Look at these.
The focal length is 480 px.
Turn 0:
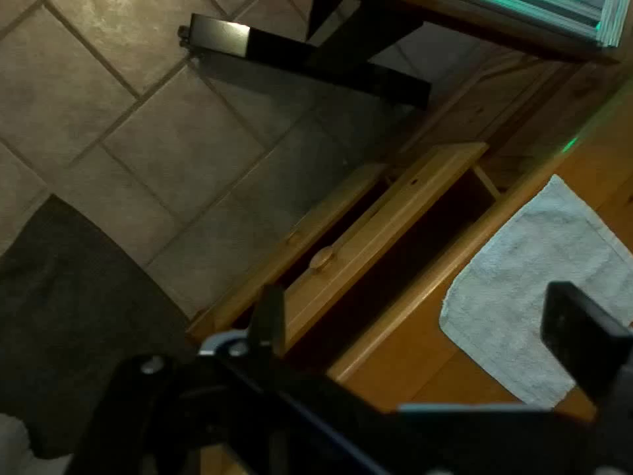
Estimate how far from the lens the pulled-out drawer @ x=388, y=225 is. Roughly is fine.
67 cm
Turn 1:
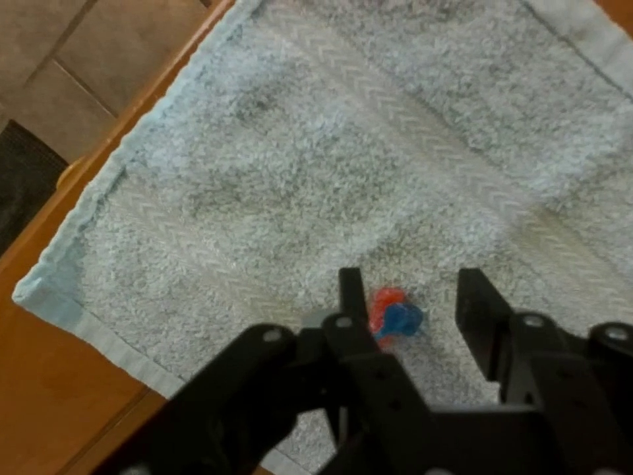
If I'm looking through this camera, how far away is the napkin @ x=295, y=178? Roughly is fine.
19 cm
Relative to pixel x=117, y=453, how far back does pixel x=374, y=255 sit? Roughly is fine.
11 cm
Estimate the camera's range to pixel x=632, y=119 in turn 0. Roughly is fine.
57 cm
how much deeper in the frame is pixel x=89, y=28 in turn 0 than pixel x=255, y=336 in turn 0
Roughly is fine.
116 cm
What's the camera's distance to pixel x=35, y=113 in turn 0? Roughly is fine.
130 cm
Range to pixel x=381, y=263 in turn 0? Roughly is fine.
67 cm
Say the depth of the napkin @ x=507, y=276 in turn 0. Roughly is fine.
56 cm
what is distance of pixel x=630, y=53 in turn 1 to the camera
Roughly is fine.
17 cm
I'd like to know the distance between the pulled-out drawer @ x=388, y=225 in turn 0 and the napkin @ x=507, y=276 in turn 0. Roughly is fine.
18 cm
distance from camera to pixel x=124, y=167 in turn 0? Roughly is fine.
135 cm
